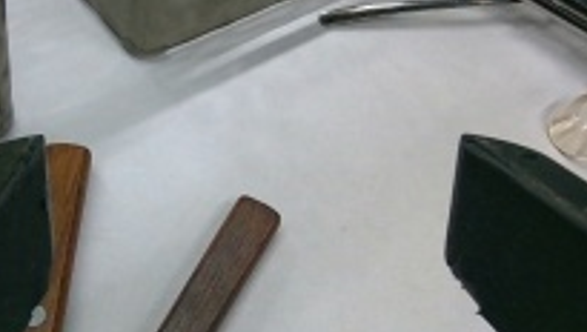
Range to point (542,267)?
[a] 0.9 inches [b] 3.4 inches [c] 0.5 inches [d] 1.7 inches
b
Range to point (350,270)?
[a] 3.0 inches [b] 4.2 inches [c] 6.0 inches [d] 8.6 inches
d
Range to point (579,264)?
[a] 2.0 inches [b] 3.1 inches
b
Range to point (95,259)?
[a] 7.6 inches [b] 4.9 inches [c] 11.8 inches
a
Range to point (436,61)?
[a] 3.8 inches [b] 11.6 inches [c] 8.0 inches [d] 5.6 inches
b
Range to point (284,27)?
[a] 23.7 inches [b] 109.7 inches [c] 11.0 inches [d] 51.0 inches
c
